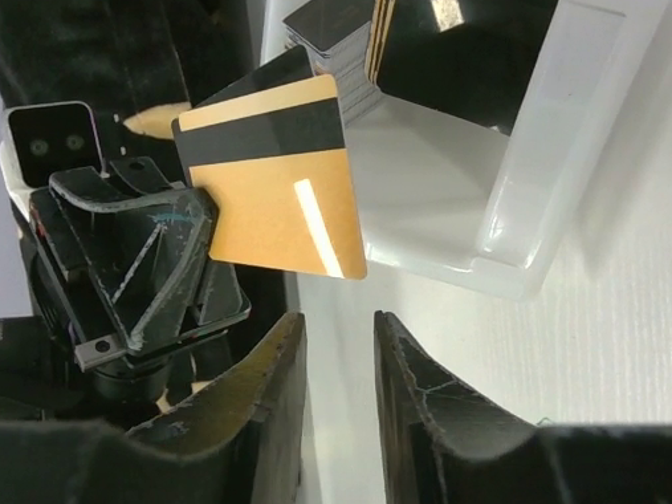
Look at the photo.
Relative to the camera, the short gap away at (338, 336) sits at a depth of 44.6 cm.
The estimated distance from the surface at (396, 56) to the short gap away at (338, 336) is 25.7 cm.
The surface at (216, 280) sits 23.4 cm from the camera.
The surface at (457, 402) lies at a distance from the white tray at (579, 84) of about 12.9 cm.
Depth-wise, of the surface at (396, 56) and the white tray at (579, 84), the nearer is the white tray at (579, 84).
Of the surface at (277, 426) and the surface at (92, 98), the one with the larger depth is the surface at (92, 98).
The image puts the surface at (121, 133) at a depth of 46.0 cm.
